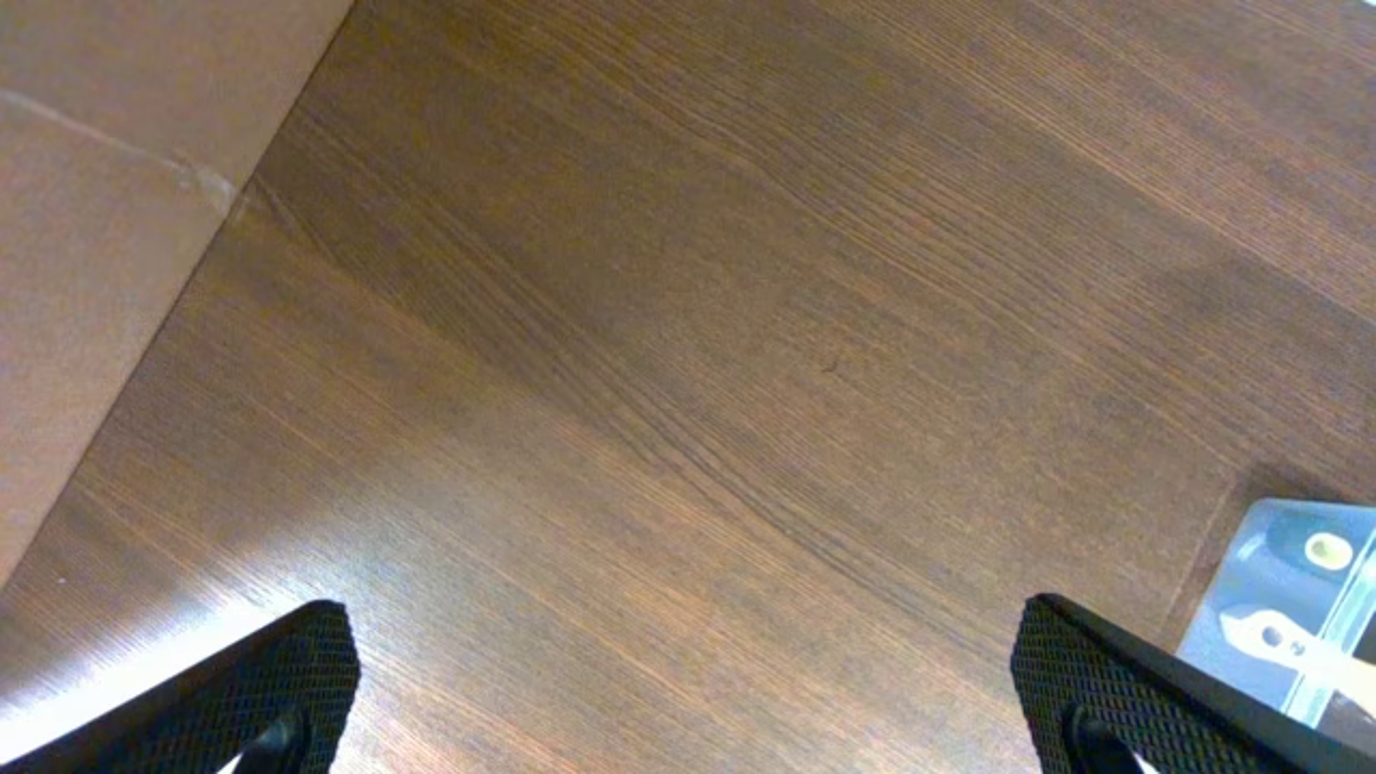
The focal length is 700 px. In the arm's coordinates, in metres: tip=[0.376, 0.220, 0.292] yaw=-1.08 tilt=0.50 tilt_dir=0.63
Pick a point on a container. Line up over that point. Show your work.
Container: at (1301, 613)
Spot straight below the gripper: (728, 471)
Gap right in the image: about 0.310 m
Gap up in the image: about -0.071 m
Image right, in the arm's axes = (cos(yaw), sin(yaw)) = (cos(-1.08), sin(-1.08)) = (0.471, -0.882)
Image up, in the arm's axes = (-sin(yaw), cos(yaw)) = (0.882, 0.471)
Move = gap right * image right + gap up * image up = 0.310 * (0.471, -0.882) + (-0.071) * (0.882, 0.471) = (0.083, -0.307) m
Target = tip + move = (0.376, 0.220) + (0.083, -0.307) = (0.459, -0.087) m
Length of the move = sqrt(0.083^2 + (-0.307)^2) = 0.318 m
Lined up before the move (within 0.02 m)? 0.318 >= 0.02, so no
